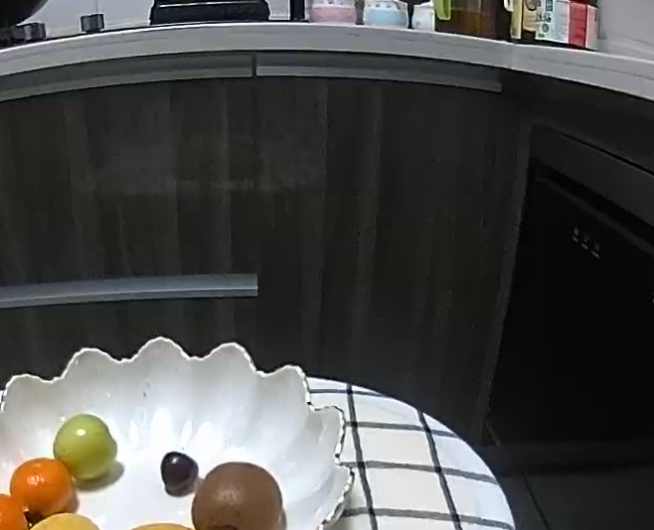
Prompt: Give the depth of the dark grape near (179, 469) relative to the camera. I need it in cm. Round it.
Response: around 41cm

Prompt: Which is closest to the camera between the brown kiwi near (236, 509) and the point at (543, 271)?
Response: the brown kiwi near (236, 509)

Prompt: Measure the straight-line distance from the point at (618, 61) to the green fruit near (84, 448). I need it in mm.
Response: around 626mm

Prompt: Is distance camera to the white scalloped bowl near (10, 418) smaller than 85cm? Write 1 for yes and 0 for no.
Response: 1

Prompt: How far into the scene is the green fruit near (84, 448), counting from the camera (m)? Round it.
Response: around 0.40m

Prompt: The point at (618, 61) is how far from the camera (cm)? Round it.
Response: around 58cm

